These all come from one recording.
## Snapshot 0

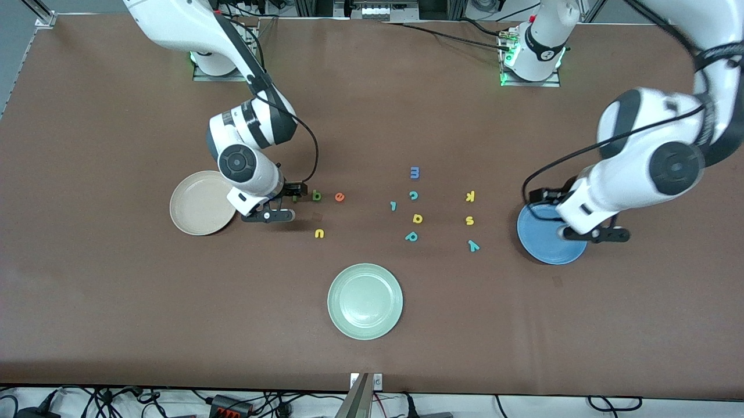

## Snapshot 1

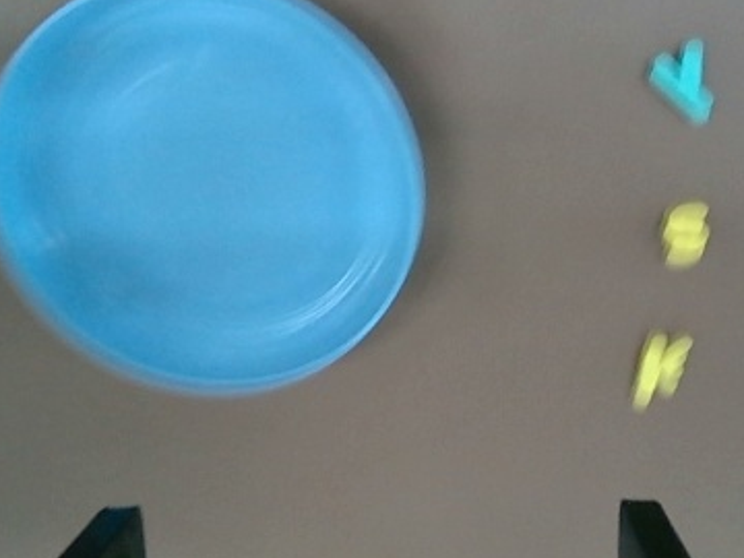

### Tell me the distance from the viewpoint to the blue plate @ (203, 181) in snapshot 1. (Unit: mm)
379 mm

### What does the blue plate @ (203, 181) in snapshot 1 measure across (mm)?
198 mm

